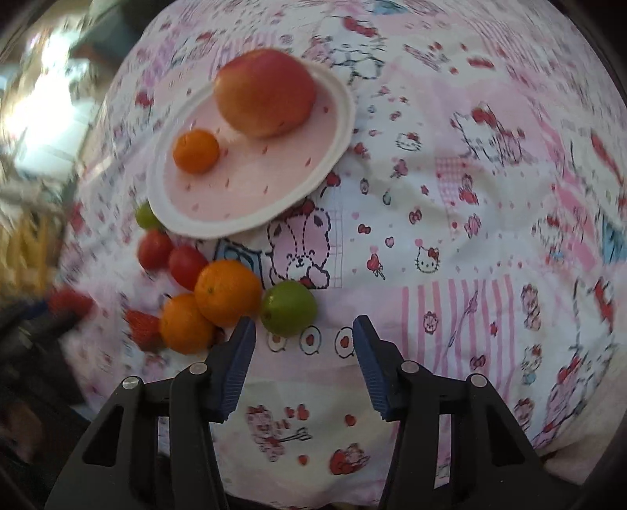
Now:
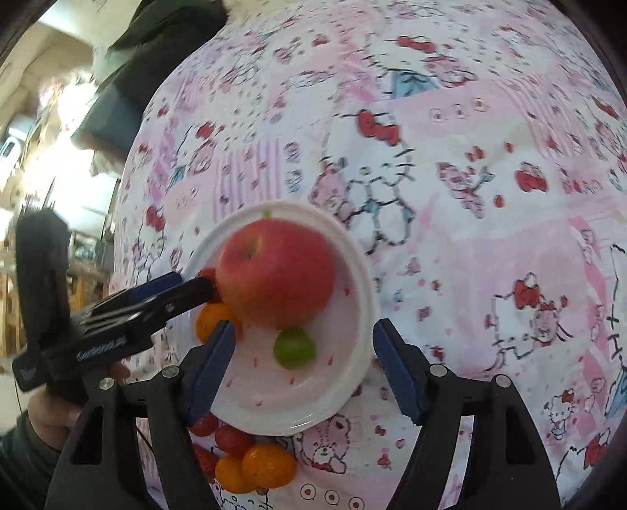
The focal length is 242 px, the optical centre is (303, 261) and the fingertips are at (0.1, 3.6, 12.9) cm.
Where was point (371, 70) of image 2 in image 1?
out of view
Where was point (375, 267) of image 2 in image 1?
[352, 92]
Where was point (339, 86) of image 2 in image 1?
[331, 5]
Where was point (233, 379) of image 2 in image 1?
[201, 203]
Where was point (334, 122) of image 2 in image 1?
[324, 21]
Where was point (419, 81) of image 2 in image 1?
[397, 7]
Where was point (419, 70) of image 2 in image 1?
[398, 3]
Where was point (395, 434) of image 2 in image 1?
[383, 232]
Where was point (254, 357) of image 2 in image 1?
[227, 179]
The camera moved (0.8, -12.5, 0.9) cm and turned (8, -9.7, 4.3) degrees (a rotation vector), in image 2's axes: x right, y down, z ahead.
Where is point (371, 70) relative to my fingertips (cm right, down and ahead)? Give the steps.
Same point in image 1: out of view, so can't triangulate
Depth ~ 18.9 cm
Right of the camera ~ 7.2 cm
Down from the camera ~ -20.1 cm
From the fingertips = (right, down, depth) - fingertips = (7.2, -20.1, 18.9) - (0.1, 3.6, 12.9) = (7.1, -23.7, 6.0) cm
If I closed now, would that point be between the fingertips? no
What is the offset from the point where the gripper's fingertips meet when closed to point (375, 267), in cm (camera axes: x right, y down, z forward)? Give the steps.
Same point in image 1: (352, 92)
Lens distortion: too large to triangulate
Depth ~ 16.4 cm
Right of the camera ~ 5.0 cm
Down from the camera ~ 0.5 cm
From the fingertips = (right, down, depth) - fingertips = (5.0, 0.5, 16.4) - (0.1, 3.6, 12.9) = (4.9, -3.1, 3.5) cm
If I closed now, would that point be between the fingertips? no
